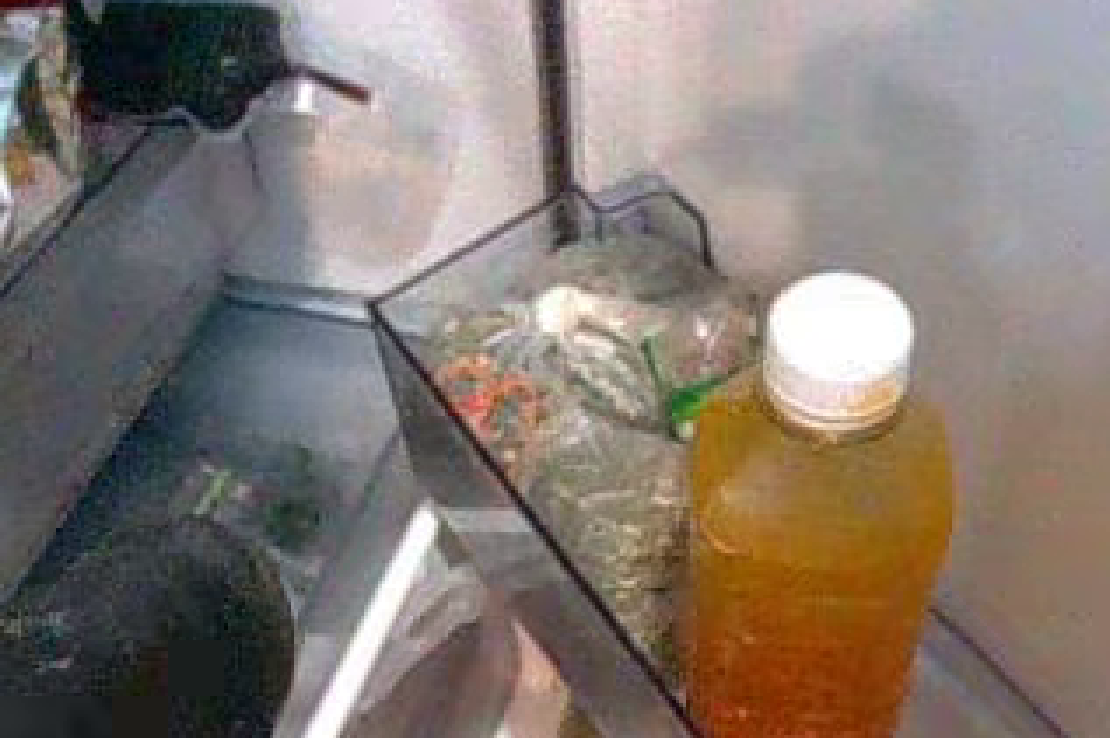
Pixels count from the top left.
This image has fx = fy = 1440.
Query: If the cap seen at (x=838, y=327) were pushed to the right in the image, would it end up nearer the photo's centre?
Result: no
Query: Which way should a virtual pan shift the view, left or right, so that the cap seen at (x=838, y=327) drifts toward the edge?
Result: left
